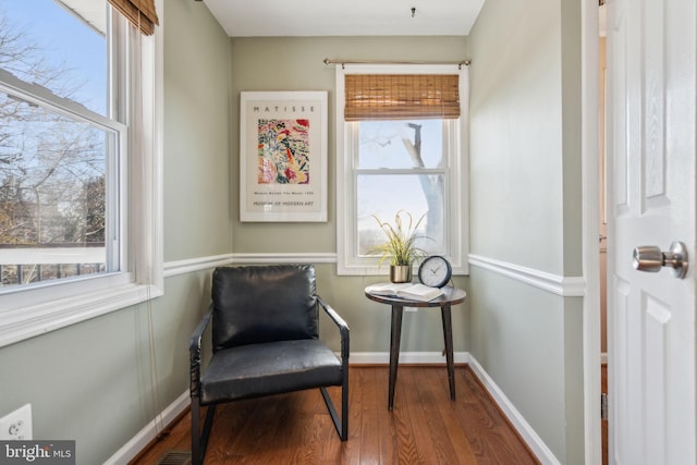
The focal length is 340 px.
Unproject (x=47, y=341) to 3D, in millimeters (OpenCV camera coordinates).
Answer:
(-1004, 363, 1120)

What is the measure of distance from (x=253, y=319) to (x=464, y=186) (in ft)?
5.74

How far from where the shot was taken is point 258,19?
233 centimetres

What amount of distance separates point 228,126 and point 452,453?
2489 mm

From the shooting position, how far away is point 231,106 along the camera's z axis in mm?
2549

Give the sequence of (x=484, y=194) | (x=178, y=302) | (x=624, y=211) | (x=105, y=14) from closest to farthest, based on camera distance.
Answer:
(x=624, y=211) → (x=105, y=14) → (x=178, y=302) → (x=484, y=194)

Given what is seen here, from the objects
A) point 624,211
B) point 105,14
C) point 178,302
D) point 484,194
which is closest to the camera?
point 624,211

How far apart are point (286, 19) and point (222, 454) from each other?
8.65ft

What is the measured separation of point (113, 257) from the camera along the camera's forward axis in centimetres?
155

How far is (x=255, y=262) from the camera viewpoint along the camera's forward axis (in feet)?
8.39

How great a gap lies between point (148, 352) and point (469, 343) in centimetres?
210

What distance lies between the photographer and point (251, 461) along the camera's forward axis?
151 cm

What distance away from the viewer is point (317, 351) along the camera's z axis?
5.76 ft

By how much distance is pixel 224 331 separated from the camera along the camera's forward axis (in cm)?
193

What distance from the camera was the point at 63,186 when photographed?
1288 millimetres

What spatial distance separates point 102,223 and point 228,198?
108cm

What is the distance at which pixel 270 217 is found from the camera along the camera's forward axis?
2.54m

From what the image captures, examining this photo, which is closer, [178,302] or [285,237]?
[178,302]

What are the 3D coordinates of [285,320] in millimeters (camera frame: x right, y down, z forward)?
(-379, 534, 2033)

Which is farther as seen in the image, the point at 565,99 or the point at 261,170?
the point at 261,170

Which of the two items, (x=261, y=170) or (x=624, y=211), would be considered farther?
(x=261, y=170)

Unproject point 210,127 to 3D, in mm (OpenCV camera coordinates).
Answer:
(-927, -704, 2262)

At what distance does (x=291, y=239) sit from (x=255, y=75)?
1.27m
